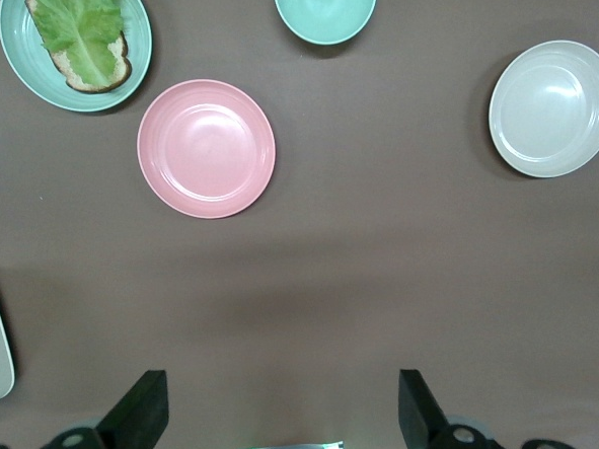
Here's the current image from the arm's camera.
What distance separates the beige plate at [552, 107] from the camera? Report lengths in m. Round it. Around 0.58 m
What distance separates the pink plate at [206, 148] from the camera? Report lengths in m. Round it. Around 0.59 m
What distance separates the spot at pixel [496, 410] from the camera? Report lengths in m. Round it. Around 0.69 m
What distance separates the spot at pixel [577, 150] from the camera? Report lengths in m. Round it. Around 0.59 m
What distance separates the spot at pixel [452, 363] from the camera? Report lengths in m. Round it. Around 0.67 m
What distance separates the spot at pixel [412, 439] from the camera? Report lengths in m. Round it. Around 0.13 m
